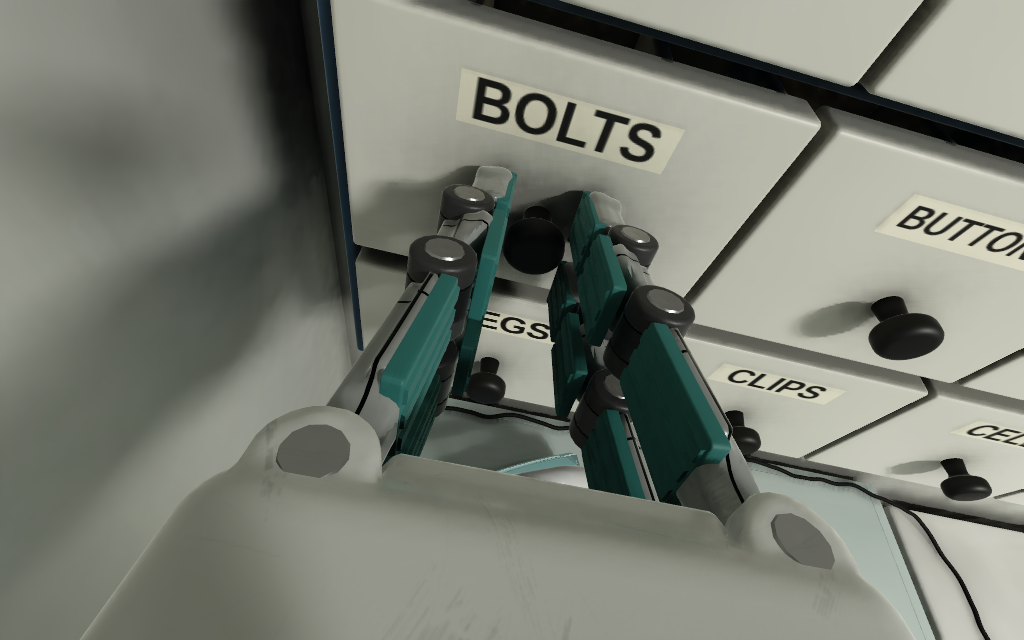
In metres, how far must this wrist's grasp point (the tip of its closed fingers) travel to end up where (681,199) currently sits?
0.059

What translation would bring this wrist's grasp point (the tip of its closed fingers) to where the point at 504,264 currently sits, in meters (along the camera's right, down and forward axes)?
(-0.010, -0.006, 0.041)

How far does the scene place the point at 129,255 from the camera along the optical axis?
0.620 ft

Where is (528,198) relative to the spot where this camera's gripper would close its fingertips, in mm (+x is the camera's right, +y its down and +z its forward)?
(-1, -27, 13)

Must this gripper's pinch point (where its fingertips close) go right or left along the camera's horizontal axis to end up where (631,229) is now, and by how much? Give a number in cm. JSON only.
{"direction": "right", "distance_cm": 2.8}

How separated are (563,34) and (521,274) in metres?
0.091

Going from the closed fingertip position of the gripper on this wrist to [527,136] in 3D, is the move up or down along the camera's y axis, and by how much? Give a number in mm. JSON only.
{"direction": "up", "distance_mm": 42}

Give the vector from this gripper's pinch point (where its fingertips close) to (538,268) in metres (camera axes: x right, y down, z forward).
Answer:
(0.003, -0.001, 0.010)

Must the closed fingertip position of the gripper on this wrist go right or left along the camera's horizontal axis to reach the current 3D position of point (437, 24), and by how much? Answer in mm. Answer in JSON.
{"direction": "left", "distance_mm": 27}

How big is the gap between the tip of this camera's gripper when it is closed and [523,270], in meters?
0.012

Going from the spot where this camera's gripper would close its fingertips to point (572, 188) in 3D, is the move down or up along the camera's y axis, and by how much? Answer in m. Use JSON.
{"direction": "up", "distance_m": 0.029}

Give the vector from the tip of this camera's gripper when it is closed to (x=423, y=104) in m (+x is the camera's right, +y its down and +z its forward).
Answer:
(-0.035, -0.051, -0.009)

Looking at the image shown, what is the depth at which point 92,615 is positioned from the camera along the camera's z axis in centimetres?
21.6

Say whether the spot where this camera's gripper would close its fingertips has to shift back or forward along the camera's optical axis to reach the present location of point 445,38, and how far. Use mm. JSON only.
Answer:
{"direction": "back", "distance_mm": 25}

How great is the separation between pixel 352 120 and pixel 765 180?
0.453ft

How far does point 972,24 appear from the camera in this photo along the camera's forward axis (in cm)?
10.7

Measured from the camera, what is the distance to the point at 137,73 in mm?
173

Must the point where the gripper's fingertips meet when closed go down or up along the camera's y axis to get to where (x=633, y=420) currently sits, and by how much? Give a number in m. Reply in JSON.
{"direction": "down", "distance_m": 0.039}

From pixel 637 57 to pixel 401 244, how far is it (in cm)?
11.1

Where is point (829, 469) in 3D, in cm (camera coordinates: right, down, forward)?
(51.3, 24.2, 70.9)
